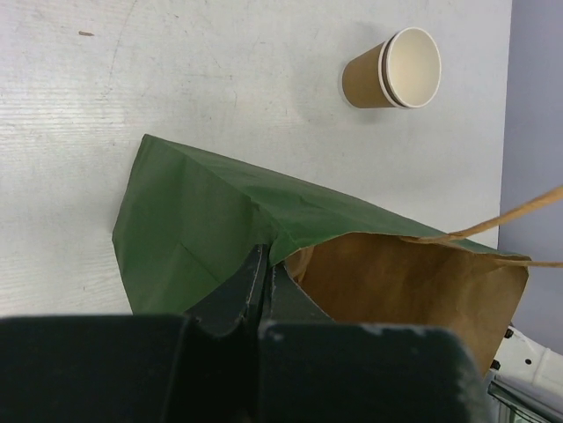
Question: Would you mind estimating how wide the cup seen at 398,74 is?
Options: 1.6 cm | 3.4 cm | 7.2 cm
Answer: 7.2 cm

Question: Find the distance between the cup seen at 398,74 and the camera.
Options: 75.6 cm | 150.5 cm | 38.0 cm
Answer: 38.0 cm

